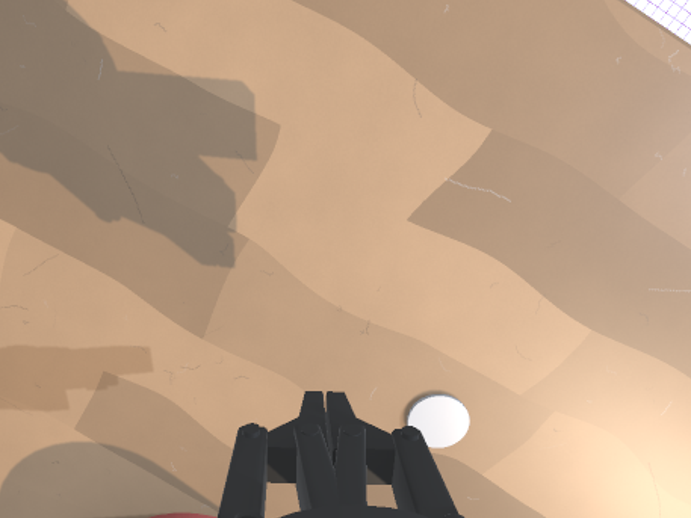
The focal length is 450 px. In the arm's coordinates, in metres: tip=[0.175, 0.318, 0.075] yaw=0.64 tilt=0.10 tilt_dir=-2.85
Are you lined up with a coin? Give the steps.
Coin: pixel (439, 420)
Going straight down, the gripper lands at: (327, 347)
Error right in the image ≈ 0.049 m
Error up in the image ≈ -0.030 m
Image right, in the arm's axes = (cos(yaw), sin(yaw)) = (cos(0.64), sin(0.64)) = (0.802, 0.597)
Image up, in the arm's axes = (-sin(yaw), cos(yaw)) = (-0.597, 0.802)
Move = error right · image right + error up · image up = 0.049 · (0.802, 0.597) + (-0.030) · (-0.597, 0.802) = (0.057, 0.005) m
New position = tip + move = (0.175, 0.318) + (0.057, 0.005) = (0.232, 0.323) m
Distance to move = √(0.057² + 0.005²) = 0.057 m
Lined up (within 0.02 m)? 0.057 ≥ 0.02, so no
